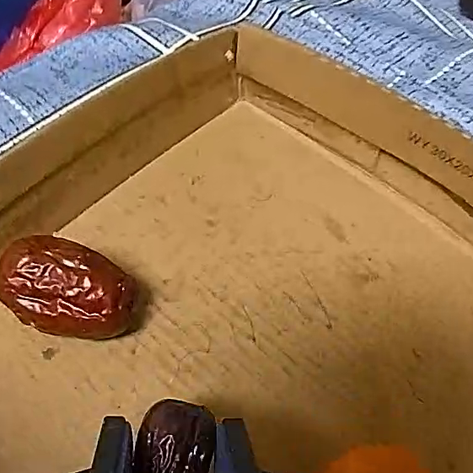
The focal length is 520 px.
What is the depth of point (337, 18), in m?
0.23
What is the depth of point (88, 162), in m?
0.18
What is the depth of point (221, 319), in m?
0.16
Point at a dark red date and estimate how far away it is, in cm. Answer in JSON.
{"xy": [55, 284], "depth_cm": 14.7}
